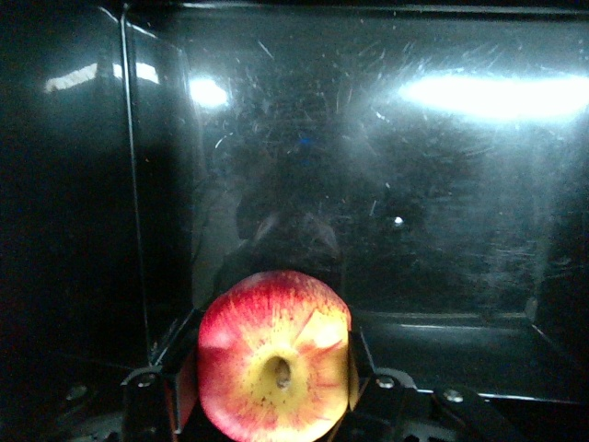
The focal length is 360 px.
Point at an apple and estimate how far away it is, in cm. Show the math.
Location: (272, 363)
Opposite edges: (198, 356), (347, 356)
Span in pixels = 347 - 198 = 149 px
Actual span ≈ 5.9 cm
Distance = focal length · actual span / span in pixels = 360 · 5.9 / 149 = 14.3 cm
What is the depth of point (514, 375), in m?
0.212
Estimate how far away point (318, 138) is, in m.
0.191
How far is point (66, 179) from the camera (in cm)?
15.1
